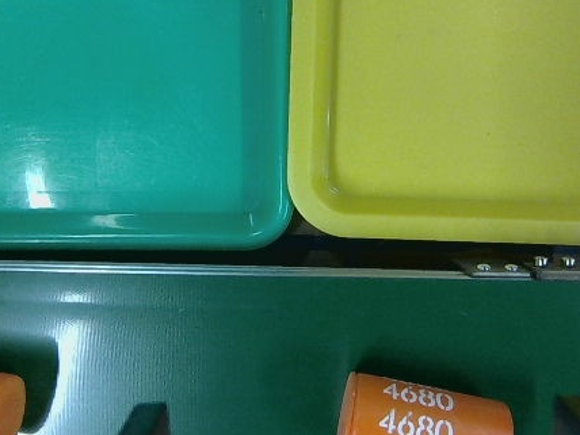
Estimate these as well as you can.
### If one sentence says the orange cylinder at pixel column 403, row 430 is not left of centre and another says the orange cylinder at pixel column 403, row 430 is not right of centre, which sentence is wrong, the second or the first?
the second

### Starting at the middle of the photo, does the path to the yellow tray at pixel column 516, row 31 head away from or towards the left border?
away from

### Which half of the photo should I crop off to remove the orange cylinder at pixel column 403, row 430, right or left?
right

